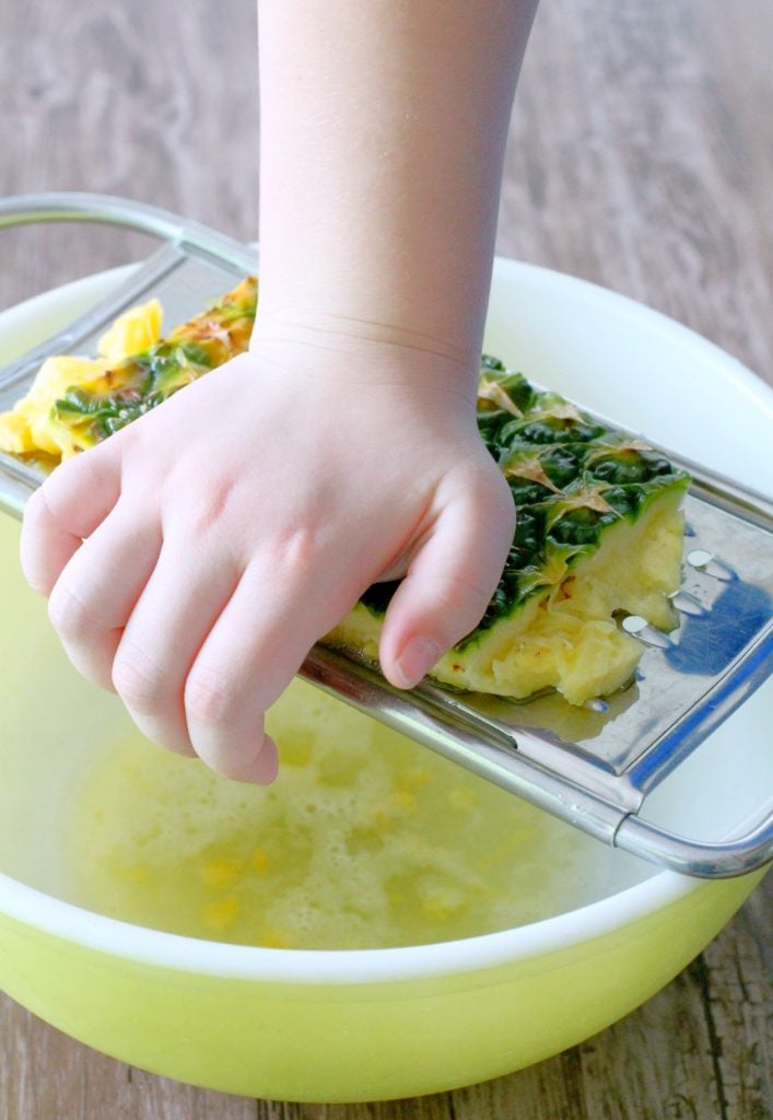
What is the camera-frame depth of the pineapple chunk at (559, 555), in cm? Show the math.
Edges: (614, 431), (467, 693)
Real size across the line of sight ≈ 6.5 cm
Apparent size = sqrt((614 - 467)^2 + (693 - 431)^2) = 300 px
Focal length ≈ 2600 px
Distance from the camera = focal length * real size / apparent size = 2600 * 6.5 / 300 = 56.3 cm
